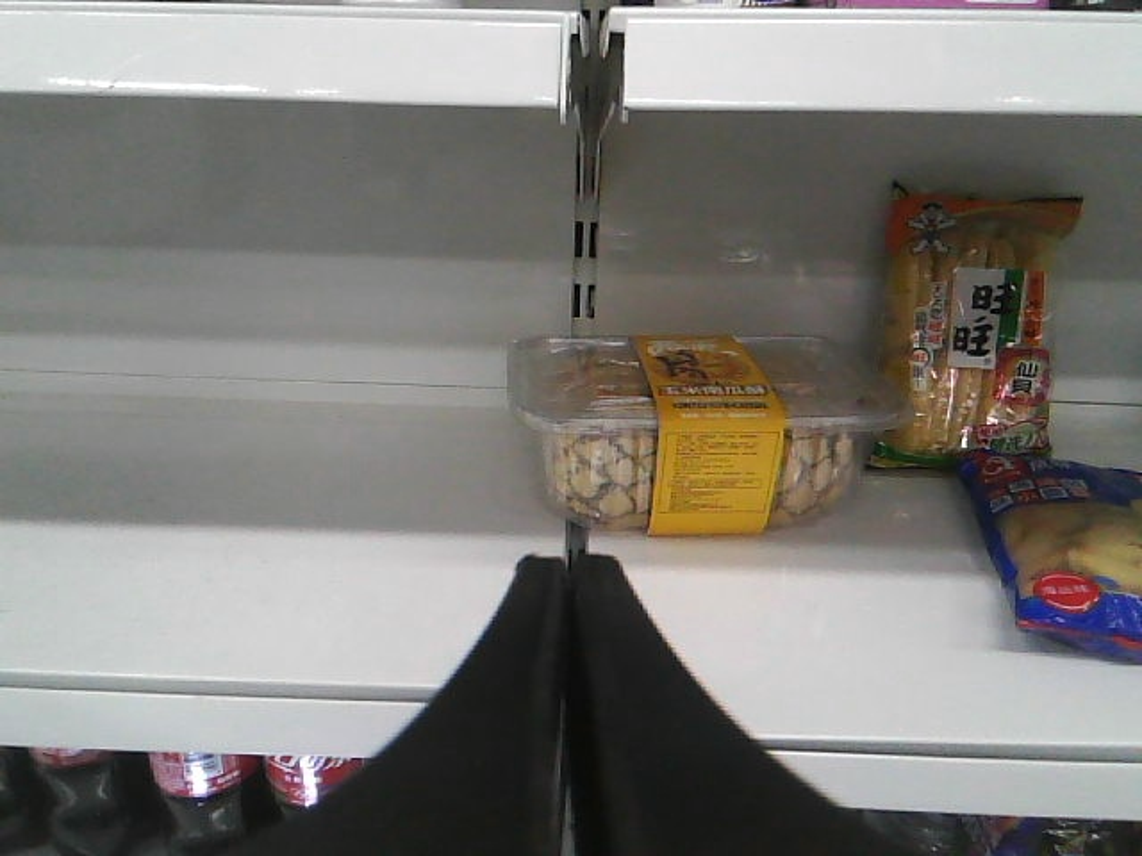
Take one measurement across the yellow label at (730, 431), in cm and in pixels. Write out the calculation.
Real size ≈ 7.3 cm
Opposite edges: (658, 437), (784, 427)
Size in pixels = sqrt((784 - 658)^2 + (437 - 427)^2) = 126 px
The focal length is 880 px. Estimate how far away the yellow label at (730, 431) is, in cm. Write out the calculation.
Distance = focal length * real size / size in pixels = 880 * 7.3 / 126 = 51.0 cm
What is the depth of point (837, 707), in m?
0.415
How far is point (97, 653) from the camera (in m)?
0.442
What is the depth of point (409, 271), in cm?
69.7
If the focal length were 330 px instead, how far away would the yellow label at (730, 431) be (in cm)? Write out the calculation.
Distance = focal length * real size / size in pixels = 330 * 7.3 / 126 = 19.1 cm
